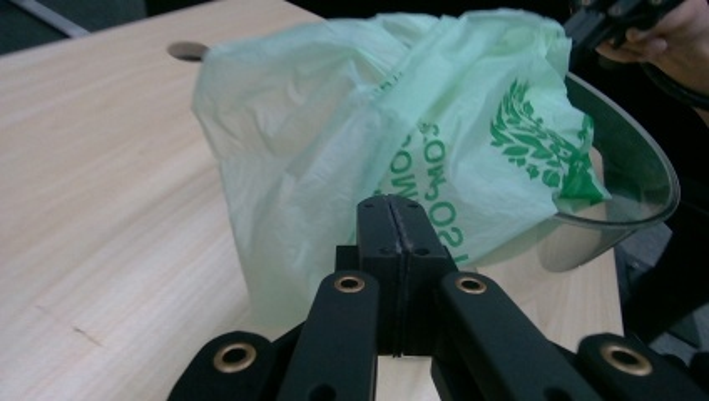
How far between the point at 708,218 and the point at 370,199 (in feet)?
1.67

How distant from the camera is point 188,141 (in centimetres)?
32.3

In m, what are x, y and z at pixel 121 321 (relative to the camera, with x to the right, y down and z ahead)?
(-0.136, 0.071, 0.210)

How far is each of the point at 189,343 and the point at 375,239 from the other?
0.585 ft

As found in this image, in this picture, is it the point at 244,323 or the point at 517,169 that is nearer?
the point at 517,169

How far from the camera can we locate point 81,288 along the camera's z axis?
21.7 cm

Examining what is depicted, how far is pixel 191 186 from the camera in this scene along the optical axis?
0.29 meters

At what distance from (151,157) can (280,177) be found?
0.676 ft

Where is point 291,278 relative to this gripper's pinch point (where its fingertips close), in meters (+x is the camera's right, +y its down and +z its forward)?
(-0.030, 0.018, 0.004)

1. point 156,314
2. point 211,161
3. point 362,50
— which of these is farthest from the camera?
point 211,161

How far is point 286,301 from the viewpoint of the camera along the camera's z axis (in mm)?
121

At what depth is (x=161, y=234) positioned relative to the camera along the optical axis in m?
0.25

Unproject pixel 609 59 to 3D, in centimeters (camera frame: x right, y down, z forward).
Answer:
(22.0, -12.3, 31.1)

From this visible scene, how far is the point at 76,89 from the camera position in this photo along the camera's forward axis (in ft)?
1.09

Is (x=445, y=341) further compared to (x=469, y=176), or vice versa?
(x=469, y=176)

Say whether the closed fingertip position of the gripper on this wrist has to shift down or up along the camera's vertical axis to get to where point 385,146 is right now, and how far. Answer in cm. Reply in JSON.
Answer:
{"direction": "up", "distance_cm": 2.6}

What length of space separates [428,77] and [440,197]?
0.190ft

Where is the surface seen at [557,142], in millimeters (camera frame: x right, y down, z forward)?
(85, -24, 152)

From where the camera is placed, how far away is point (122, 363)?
0.20 m

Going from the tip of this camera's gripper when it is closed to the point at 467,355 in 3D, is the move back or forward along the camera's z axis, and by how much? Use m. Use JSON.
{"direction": "back", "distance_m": 0.053}

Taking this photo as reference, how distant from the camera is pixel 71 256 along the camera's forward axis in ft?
0.75

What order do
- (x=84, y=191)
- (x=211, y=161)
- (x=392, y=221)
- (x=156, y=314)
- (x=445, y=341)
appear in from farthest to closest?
(x=211, y=161) → (x=84, y=191) → (x=156, y=314) → (x=392, y=221) → (x=445, y=341)

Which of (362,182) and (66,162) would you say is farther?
(66,162)

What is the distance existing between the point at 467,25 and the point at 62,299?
26.8 centimetres

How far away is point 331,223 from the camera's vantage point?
0.12m

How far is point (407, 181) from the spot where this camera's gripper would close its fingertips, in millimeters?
16

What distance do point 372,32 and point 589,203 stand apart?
5.73 inches
